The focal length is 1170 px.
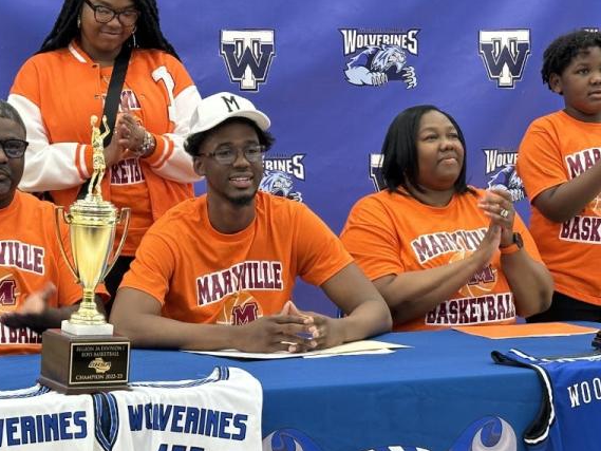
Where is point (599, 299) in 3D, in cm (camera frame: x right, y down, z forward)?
(97, 24, 385)

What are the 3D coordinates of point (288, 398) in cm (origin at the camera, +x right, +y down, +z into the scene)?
(-2, 34, 232)

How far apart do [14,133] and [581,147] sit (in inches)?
74.3

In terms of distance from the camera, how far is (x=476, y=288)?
343cm

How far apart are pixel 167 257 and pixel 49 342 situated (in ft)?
2.69

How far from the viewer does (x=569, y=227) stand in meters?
3.88

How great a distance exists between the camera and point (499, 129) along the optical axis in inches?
175

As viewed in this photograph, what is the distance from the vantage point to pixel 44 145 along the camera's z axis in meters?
3.41

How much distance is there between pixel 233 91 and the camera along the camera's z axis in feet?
13.6

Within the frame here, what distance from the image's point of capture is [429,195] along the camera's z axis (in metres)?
3.54

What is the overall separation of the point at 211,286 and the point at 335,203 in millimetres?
1277

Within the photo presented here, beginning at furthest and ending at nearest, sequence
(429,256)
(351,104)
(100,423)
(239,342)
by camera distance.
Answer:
1. (351,104)
2. (429,256)
3. (239,342)
4. (100,423)

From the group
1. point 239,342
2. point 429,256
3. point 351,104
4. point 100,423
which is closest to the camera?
point 100,423

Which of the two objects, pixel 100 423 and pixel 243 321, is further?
pixel 243 321

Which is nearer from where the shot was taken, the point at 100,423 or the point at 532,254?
the point at 100,423

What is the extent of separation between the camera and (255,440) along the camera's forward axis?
7.34ft

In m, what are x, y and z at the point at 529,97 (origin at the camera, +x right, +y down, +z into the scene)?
(0.86, -0.48, 4.47)

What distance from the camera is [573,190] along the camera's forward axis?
149 inches

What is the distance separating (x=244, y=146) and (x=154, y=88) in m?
0.59

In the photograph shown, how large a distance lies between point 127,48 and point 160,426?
1729 mm

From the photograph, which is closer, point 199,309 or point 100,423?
point 100,423

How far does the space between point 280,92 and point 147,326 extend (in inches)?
60.8

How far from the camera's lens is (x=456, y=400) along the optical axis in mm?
2464
